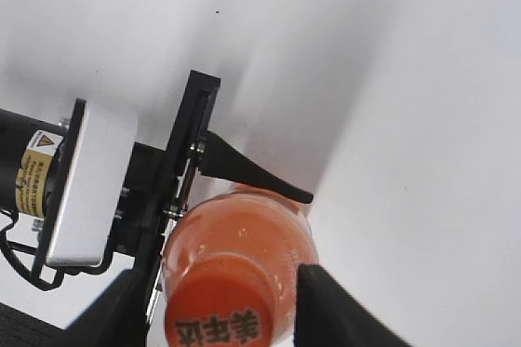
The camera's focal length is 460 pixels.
i need the depth for the cap near (219, 327)
Measure in cm. Round it.
Answer: 12
